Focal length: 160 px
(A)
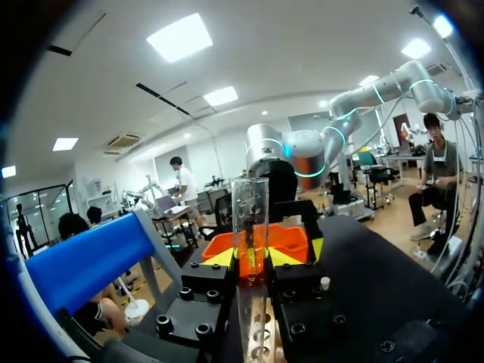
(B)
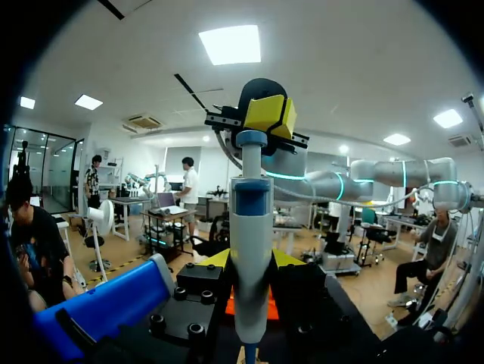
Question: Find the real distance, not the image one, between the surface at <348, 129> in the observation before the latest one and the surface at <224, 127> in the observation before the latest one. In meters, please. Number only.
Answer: 4.61

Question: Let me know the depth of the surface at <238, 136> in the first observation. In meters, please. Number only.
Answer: 5.05

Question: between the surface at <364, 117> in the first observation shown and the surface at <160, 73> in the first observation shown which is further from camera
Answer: surface at <364, 117> in the first observation shown

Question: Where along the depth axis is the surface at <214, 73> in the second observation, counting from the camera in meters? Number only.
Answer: 1.70

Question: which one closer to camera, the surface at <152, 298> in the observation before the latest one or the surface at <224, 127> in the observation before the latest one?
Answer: surface at <152, 298> in the observation before the latest one

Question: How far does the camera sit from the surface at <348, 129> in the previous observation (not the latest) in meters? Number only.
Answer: 0.47

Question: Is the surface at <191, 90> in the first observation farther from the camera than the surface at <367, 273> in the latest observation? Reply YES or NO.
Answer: YES

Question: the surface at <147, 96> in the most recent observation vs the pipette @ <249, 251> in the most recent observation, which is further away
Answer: surface at <147, 96> in the most recent observation

